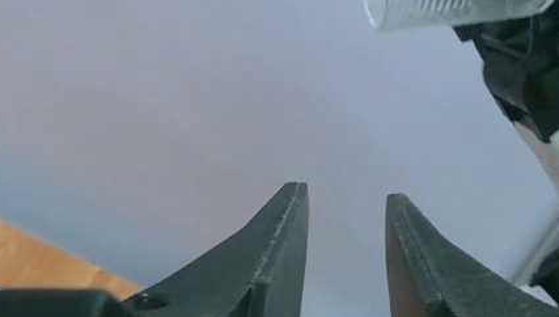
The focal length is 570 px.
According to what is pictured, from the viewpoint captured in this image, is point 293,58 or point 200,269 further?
point 293,58

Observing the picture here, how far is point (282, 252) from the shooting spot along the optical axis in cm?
10.0

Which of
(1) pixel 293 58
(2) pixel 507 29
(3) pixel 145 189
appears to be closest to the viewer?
(2) pixel 507 29

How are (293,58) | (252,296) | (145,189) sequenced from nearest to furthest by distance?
(252,296)
(293,58)
(145,189)

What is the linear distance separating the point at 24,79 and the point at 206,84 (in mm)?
231

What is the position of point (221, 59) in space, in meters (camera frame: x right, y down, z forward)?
(-0.074, -0.132, 0.759)

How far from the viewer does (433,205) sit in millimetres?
826

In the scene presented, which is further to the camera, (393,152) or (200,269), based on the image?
(393,152)

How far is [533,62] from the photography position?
1.285 feet

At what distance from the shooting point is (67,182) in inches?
31.85

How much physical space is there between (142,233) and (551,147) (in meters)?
0.583

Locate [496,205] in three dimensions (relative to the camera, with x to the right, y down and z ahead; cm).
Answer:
(32.9, 7.1, 82.7)

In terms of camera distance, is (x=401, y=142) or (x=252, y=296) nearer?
(x=252, y=296)

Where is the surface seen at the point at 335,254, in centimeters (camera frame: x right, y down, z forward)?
(8.6, 14.3, 84.9)

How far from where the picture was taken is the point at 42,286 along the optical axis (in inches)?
26.91

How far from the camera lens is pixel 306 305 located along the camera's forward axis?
0.874 meters

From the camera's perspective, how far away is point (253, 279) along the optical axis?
0.087m

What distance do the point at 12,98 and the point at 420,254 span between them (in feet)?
2.549

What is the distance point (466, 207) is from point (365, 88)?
0.241 m

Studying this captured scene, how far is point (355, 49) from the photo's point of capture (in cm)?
75.5

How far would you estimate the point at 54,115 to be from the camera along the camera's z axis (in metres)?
0.780

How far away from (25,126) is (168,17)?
0.784 feet

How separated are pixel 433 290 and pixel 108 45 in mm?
734
